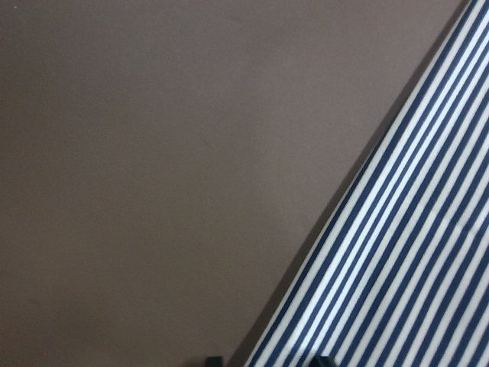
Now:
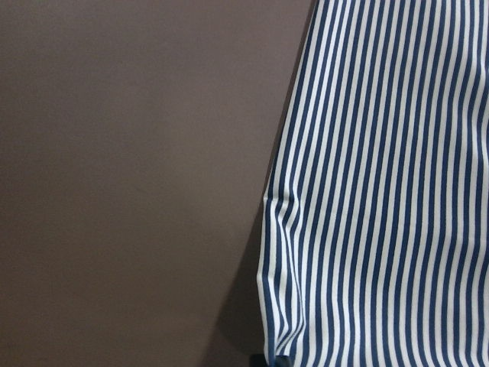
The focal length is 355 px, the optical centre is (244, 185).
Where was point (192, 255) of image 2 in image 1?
[240, 233]
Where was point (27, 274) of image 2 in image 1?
[46, 193]
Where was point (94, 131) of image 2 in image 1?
[172, 54]
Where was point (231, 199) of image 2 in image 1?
[307, 182]
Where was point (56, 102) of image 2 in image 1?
[140, 10]
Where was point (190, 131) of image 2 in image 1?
[282, 88]
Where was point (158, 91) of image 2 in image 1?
[259, 31]
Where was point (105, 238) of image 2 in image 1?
[146, 180]
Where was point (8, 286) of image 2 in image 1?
[21, 199]
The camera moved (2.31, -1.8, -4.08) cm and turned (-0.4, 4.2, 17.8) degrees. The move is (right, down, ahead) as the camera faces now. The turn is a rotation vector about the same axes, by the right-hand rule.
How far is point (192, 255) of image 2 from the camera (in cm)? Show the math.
In image 1: (240, 233)
Lens distortion: small
Without the rotation = (240, 233) rotated by (0.4, -4.2, -17.8) degrees = (229, 234)
Shift in x = 229 - 192 = 37 px
Pixels from centre = 229 - 244 = -15 px
Depth = (focal length · move right - pixels from centre · move ahead) / shift = (355 · 2.31 - (-15) · (-4.08)) / 37 = (820.05 - 61.2) / 37 = 758.85 / 37 = 20.5 cm
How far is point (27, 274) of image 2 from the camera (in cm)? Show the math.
In image 1: (46, 193)
Lens distortion: small
Without the rotation = (46, 193) rotated by (0.4, -4.2, -17.8) degrees = (23, 258)
Shift in y = 258 - 274 = -16 px
Pixels from centre = 258 - 185 = 73 px
Depth = (focal length · move down - pixels from centre · move ahead) / shift = (355 · (-1.8) - 73 · (-4.08)) / (-16) = (-639 - (-297.84)) / (-16) = -341.16 / (-16) = 21.3 cm
